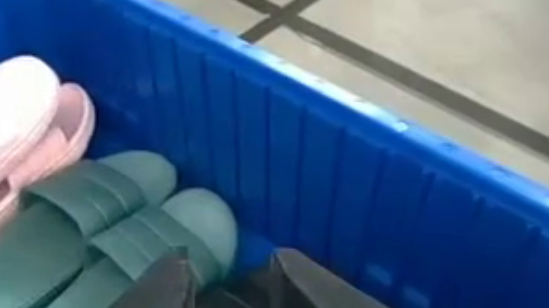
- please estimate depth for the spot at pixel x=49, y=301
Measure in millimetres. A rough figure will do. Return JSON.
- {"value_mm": 482}
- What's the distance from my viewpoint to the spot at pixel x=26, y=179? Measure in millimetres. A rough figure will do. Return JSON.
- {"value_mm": 526}
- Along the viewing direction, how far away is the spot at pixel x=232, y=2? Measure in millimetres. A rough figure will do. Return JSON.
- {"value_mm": 2267}
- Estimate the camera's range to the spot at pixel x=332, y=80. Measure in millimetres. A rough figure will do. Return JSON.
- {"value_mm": 1965}
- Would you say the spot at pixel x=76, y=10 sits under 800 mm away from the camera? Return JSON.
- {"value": true}
